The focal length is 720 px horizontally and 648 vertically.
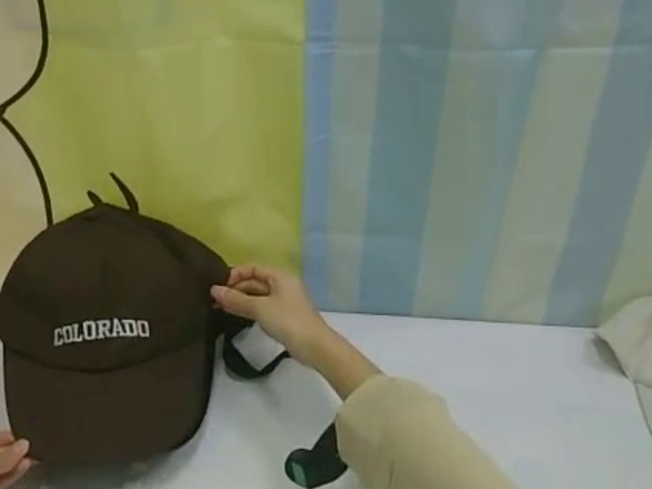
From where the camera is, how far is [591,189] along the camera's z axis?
0.682 m

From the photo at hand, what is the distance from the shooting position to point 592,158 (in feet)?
2.168

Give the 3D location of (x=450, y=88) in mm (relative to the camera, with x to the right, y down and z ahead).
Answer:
(103, -145, 604)

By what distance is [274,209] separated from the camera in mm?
697

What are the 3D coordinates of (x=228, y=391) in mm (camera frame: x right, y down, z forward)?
(-90, 149, 672)

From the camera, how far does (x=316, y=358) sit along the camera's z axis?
561mm

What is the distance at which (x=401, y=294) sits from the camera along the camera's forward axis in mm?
752

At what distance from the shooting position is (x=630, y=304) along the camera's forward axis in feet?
2.428

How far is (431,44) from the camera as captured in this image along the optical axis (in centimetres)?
57.9

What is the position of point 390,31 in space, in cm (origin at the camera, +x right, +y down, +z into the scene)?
(5.1, -18.9, 57.2)

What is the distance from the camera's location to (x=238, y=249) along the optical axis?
0.727 m

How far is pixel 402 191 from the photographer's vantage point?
2.200 ft
